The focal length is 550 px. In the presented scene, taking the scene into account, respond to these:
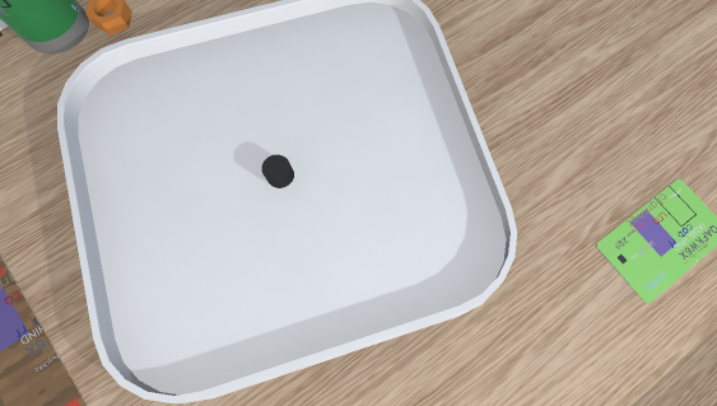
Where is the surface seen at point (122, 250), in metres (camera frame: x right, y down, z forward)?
(-0.159, 0.033, 0.396)

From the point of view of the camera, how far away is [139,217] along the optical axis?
0.403 m

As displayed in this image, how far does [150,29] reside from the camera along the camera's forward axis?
459 millimetres

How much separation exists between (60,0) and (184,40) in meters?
0.084

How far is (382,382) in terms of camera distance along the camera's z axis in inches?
13.90

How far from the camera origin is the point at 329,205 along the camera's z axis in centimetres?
39.4

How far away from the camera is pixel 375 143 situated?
40.8 centimetres

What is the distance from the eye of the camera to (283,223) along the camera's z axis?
393mm

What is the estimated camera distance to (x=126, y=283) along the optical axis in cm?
38.8

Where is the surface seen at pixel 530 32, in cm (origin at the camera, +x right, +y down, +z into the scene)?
(13.8, -13.6, 43.3)

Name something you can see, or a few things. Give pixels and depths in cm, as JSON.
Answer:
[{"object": "card", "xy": [662, 241], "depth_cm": 36.6}, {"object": "tray", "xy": [254, 248], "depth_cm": 38.8}, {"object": "nut", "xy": [103, 8], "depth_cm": 46.2}, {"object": "cap", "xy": [278, 171], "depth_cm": 39.1}]

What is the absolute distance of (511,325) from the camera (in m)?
0.358
